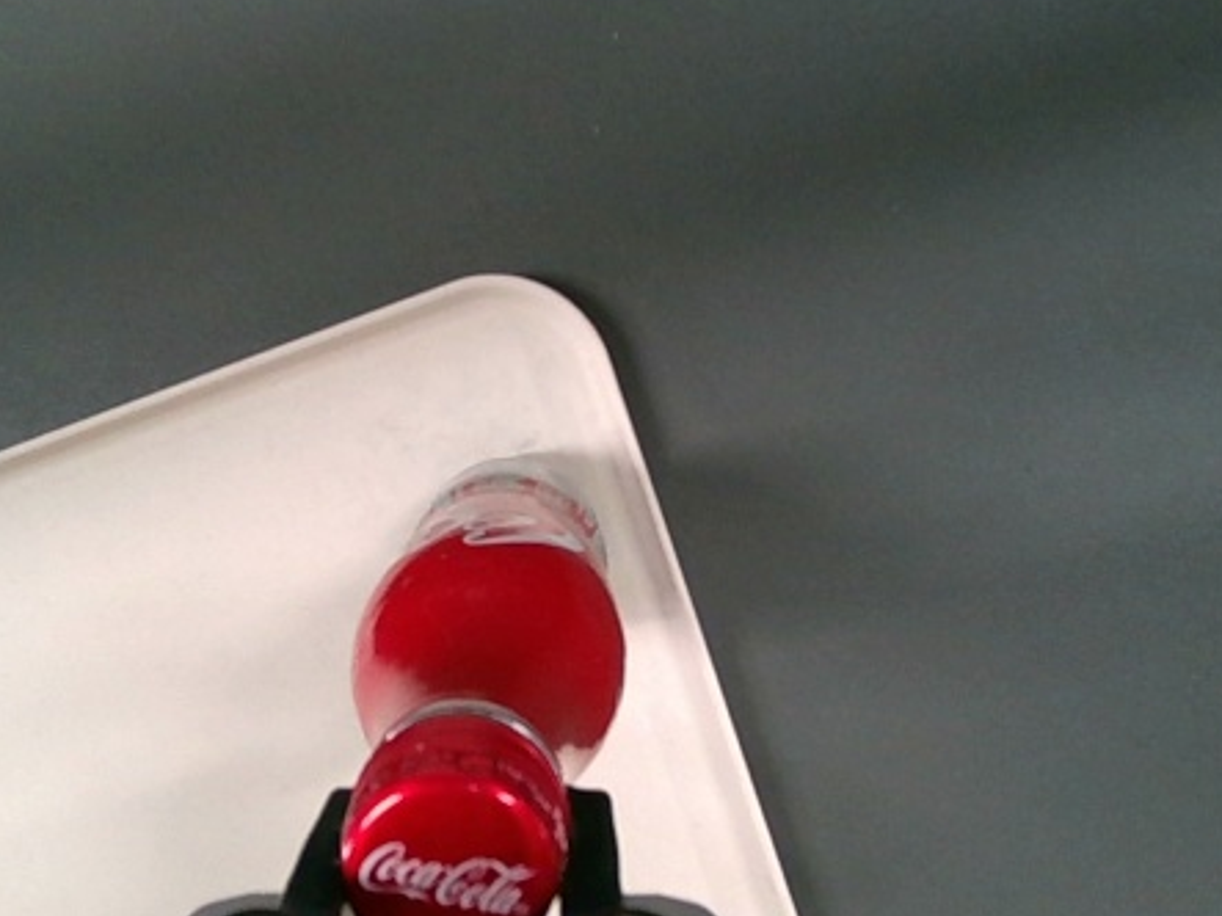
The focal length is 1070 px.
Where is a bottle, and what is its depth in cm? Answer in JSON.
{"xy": [492, 635], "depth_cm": 17.4}
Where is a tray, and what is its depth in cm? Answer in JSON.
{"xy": [20, 699], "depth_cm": 33.5}
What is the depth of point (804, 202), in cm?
29.5
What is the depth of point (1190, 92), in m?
0.282
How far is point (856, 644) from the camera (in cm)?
31.0
